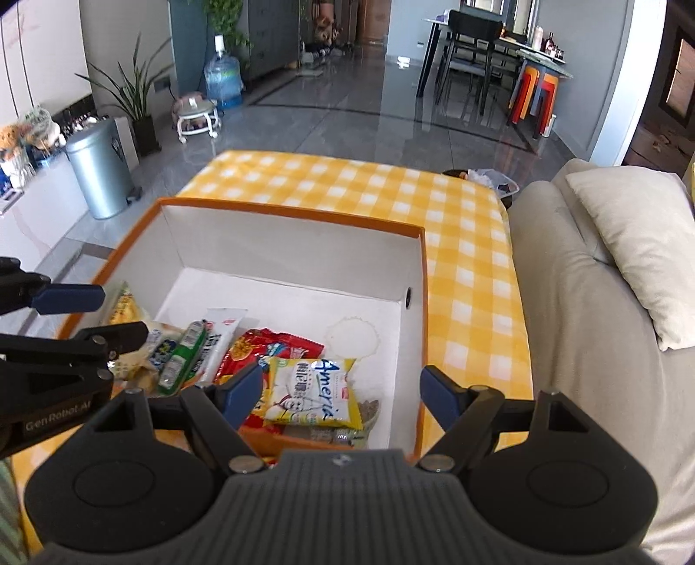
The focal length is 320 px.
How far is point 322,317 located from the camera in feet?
1.192

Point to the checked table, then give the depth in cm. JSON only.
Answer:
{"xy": [348, 183], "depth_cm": 55.2}

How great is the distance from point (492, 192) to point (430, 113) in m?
1.936

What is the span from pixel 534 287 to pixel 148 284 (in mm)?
663

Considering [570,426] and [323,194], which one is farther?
[323,194]

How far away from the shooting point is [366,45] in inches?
165.58

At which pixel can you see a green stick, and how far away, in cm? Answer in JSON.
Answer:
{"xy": [183, 357], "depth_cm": 28.0}

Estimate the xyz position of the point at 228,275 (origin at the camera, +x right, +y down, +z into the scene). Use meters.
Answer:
(-0.145, -0.023, 0.394)

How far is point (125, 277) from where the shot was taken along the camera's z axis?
0.282 meters

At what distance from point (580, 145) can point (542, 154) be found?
315 mm

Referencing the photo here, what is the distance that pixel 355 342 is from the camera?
13.58 inches

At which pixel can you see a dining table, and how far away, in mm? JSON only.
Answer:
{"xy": [512, 45], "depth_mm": 1811}

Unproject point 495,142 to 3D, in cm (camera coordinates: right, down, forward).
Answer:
(103.3, -102.1, 187.3)

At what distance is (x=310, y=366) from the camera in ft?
0.911

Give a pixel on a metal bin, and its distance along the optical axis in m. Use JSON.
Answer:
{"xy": [102, 174], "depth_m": 0.998}

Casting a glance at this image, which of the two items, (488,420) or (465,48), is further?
(465,48)

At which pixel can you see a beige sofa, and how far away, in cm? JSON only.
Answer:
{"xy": [586, 304], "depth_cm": 44.1}

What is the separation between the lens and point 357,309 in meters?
0.373

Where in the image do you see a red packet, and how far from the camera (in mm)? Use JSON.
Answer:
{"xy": [274, 343], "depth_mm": 309}

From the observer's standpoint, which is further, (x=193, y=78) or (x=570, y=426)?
(x=193, y=78)

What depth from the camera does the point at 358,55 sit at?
3681 millimetres

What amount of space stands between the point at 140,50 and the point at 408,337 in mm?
2242

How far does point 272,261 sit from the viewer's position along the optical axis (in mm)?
364
